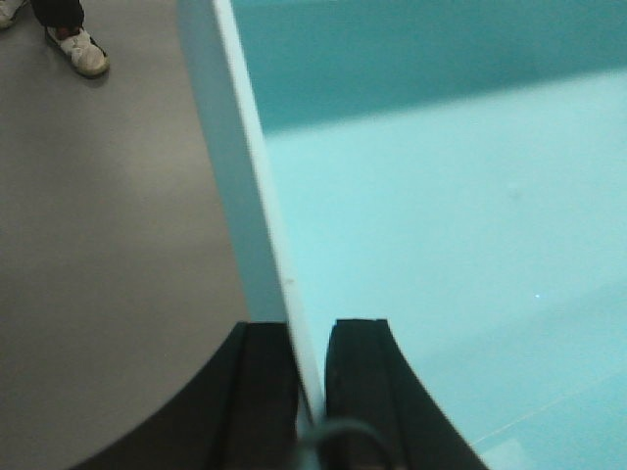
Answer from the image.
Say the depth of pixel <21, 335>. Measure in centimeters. 110.7 centimetres
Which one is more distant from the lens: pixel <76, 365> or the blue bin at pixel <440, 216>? pixel <76, 365>
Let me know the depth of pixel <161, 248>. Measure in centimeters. 126.3 centimetres
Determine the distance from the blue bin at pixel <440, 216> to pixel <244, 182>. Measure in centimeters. 11.8 centimetres
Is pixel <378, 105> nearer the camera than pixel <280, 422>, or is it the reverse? pixel <280, 422>
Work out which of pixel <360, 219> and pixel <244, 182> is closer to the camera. pixel <244, 182>
